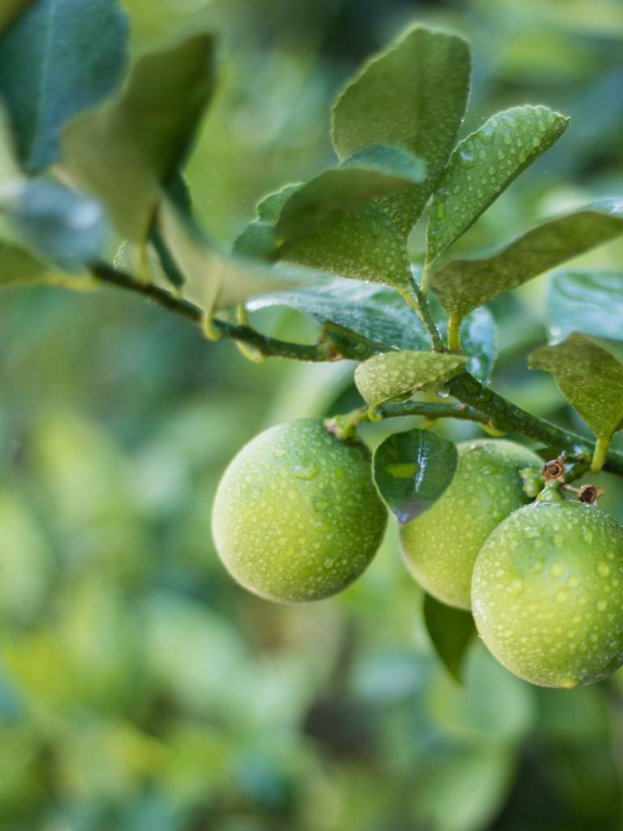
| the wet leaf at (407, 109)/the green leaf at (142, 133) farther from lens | the wet leaf |
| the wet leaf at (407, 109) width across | 0.028 meters |
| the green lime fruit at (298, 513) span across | 0.044 meters |
